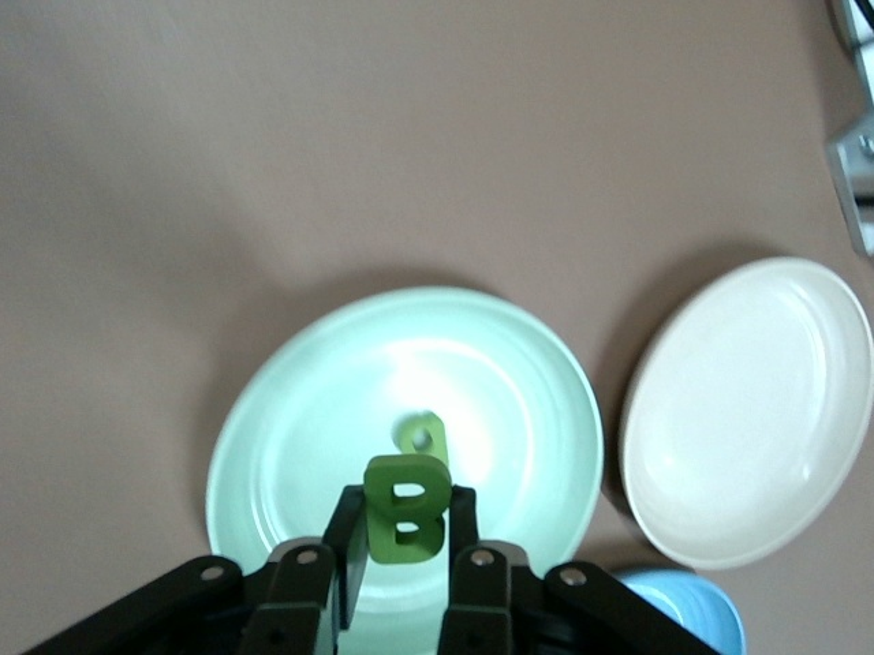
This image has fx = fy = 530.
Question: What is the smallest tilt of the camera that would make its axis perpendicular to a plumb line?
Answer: 69°

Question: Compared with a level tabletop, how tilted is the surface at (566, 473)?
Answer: 37°

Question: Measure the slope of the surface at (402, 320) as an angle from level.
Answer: 32°

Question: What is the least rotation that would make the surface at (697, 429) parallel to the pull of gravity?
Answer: 90°

